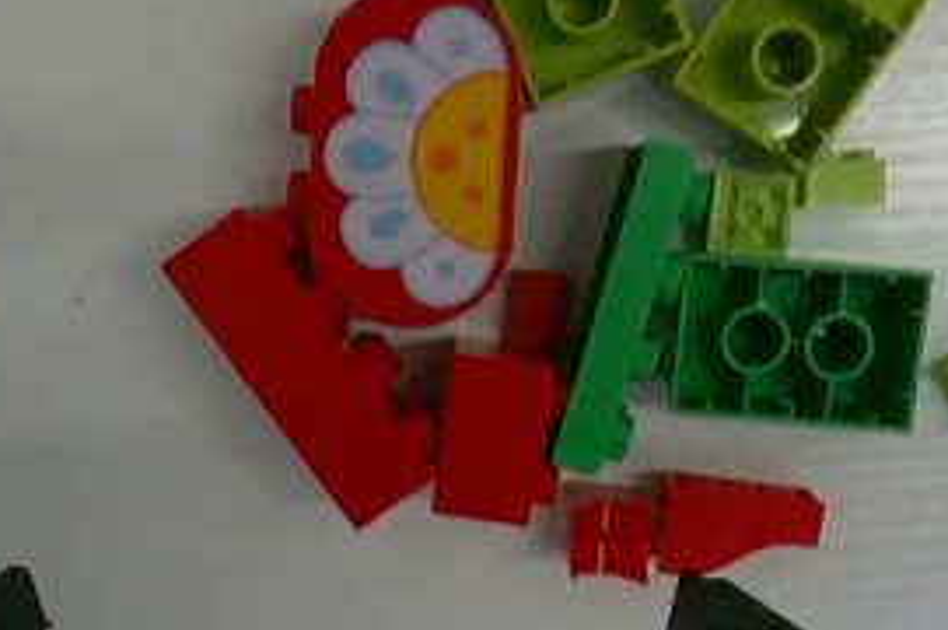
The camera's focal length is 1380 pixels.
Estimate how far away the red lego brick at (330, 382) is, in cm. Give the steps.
True span ≈ 6.3 cm
Edges: (214, 227), (413, 493)
Span in the image = sqrt((413 - 214)^2 + (493 - 227)^2) = 332 px
Depth = focal length * true span / span in the image = 1380 * 6.3 / 332 = 26.2 cm
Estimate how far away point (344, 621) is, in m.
0.300
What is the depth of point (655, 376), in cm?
28.3
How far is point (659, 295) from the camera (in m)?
0.257
